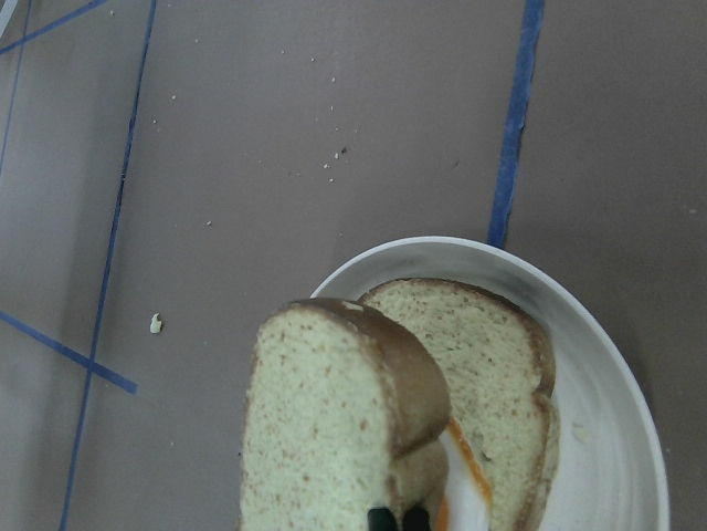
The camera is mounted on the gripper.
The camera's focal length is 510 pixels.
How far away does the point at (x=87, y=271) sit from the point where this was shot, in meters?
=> 0.530
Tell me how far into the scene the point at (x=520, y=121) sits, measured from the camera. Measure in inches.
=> 9.8
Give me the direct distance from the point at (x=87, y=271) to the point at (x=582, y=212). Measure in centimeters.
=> 48.7
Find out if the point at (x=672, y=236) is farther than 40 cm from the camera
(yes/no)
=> No.
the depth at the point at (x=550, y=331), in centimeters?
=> 20.9
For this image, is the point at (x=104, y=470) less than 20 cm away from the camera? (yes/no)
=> No.
